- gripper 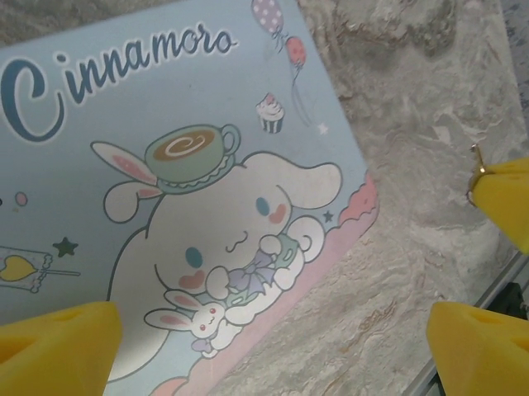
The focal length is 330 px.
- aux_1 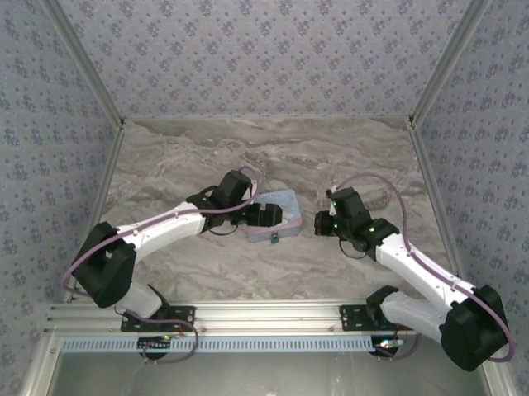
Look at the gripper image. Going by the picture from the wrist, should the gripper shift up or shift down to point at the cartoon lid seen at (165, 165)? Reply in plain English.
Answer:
To face the cartoon lid seen at (165, 165) head-on, the arm should shift in its camera frame up.
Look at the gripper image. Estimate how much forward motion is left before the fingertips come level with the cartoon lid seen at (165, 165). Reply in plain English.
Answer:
The approach depth from the fingertips to the cartoon lid seen at (165, 165) is about 1.4 in.
